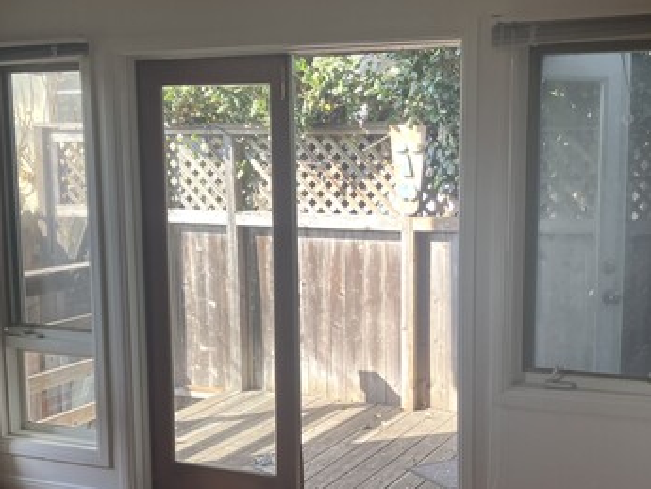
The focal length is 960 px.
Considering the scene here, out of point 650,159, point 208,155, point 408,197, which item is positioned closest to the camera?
point 650,159

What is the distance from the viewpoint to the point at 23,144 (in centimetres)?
455

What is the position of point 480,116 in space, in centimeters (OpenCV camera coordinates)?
(57, -47, 354)

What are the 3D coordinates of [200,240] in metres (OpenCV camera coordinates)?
(-0.54, -0.01, 4.24)

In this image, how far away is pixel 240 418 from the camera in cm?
428

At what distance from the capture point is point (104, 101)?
426 cm

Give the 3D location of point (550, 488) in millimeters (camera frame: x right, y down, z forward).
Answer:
(842, 912, 3521)

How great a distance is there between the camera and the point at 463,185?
141 inches

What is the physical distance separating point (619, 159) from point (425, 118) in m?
3.18

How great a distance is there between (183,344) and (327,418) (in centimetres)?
202

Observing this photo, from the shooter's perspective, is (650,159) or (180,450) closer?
(650,159)

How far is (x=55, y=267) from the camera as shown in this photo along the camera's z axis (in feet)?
14.8

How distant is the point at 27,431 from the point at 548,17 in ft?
10.1

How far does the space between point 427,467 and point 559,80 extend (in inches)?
94.6

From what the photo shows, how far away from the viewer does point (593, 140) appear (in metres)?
3.44

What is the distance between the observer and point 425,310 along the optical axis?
6.23 meters

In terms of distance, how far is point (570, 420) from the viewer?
3.46 m

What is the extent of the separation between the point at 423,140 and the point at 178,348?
104 inches

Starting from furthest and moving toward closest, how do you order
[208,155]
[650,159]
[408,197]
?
[408,197], [208,155], [650,159]

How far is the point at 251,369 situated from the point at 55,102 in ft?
4.85

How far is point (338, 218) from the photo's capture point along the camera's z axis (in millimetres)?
6418

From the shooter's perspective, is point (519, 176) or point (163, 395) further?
point (163, 395)

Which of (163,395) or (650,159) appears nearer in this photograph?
(650,159)
